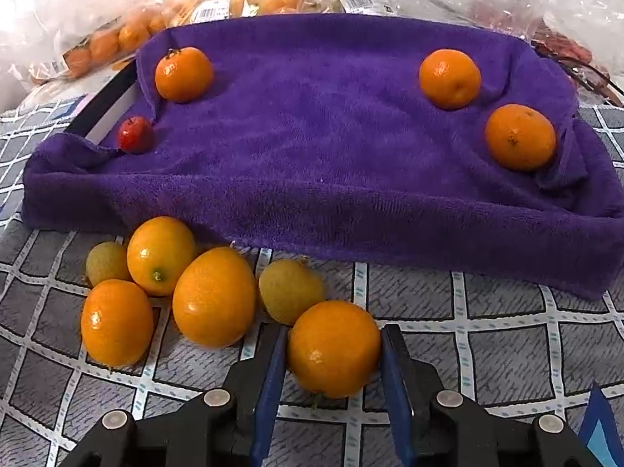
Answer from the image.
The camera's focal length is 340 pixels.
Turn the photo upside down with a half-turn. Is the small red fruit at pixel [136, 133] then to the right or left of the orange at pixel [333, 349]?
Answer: right
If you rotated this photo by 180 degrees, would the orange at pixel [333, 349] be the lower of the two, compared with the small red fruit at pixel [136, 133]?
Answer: no
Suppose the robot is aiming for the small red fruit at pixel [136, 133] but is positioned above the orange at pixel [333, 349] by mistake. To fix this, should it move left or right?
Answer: left
